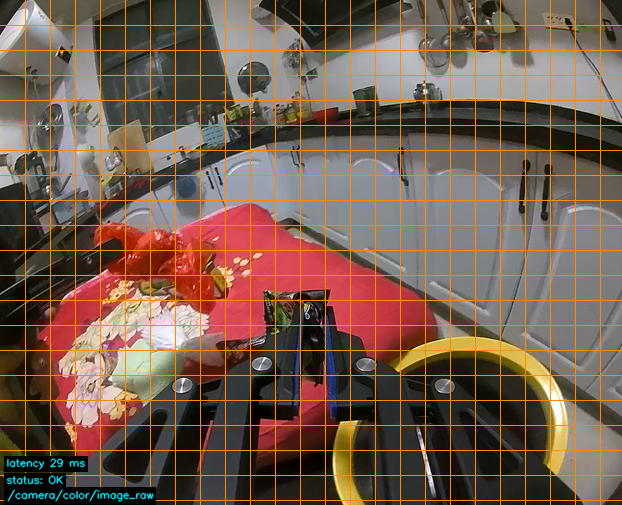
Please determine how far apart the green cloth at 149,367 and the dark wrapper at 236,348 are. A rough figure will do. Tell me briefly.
Around 12 cm.
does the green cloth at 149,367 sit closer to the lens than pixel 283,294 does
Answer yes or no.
no
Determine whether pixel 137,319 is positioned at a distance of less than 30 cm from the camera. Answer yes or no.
no
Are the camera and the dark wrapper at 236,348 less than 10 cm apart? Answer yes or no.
no
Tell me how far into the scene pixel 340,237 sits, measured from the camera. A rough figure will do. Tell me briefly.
136 cm or so.
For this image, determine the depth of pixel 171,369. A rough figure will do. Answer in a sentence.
It's about 23 cm away.
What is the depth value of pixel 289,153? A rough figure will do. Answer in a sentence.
It's about 140 cm away.
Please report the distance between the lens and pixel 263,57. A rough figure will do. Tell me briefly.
About 181 cm.
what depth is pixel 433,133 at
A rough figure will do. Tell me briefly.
Around 57 cm.
